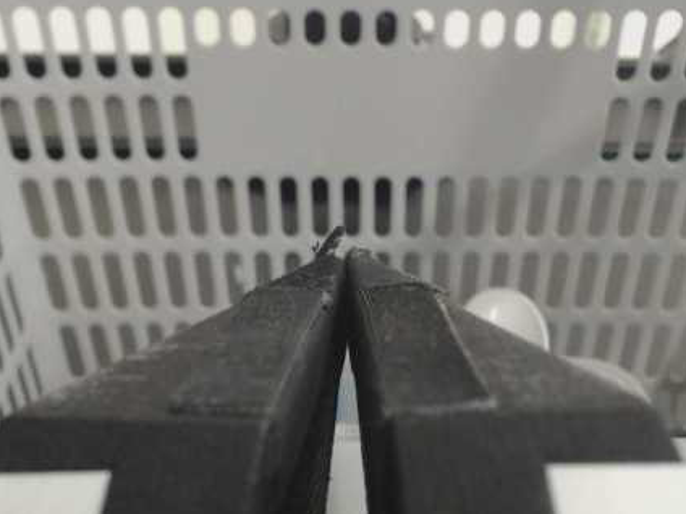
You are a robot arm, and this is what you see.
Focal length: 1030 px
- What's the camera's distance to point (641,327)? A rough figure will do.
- 545 millimeters or so.
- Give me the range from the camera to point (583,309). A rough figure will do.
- Estimated at 539 millimeters.
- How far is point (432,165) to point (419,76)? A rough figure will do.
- approx 46 millimeters
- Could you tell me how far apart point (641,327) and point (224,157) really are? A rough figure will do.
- About 241 millimeters, straight-line.
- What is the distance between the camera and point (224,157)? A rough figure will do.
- Estimated at 466 millimeters.
